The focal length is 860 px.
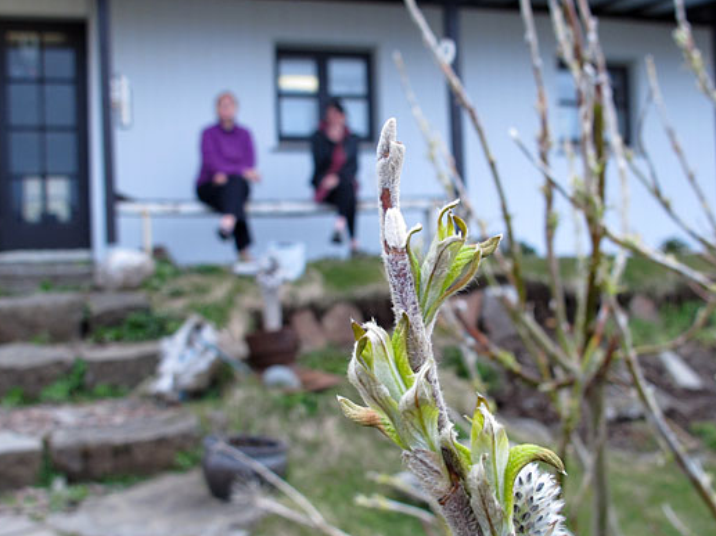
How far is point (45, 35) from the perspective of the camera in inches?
354

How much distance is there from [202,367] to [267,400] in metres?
0.52

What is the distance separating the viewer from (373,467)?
4725 mm

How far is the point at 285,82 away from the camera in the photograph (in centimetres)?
960

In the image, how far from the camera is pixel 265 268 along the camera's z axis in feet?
20.5

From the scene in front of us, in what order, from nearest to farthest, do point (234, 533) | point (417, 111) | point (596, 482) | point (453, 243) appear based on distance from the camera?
point (453, 243) → point (596, 482) → point (417, 111) → point (234, 533)

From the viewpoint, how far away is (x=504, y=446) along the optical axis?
0.33 m

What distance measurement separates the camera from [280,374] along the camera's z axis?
5.64 metres

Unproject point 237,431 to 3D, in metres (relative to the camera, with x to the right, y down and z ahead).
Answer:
(-0.70, 0.95, 4.98)

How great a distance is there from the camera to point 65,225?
8925 millimetres

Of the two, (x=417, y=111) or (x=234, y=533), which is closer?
(x=417, y=111)

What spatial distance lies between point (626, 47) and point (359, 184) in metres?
4.25

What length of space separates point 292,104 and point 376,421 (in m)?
9.50

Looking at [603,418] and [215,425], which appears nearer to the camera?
[603,418]

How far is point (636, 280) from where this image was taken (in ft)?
26.5

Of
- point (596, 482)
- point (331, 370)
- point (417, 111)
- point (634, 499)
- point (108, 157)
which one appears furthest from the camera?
point (108, 157)

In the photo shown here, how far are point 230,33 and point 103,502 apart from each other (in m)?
6.12

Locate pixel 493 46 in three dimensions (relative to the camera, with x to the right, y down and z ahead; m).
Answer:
(1.58, -2.57, 10.10)

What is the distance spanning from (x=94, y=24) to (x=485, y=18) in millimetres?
4352

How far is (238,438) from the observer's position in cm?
456

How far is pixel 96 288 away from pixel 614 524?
6.38 metres

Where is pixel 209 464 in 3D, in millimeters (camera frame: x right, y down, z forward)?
(-743, 986, 4275)

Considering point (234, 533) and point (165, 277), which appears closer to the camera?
point (234, 533)
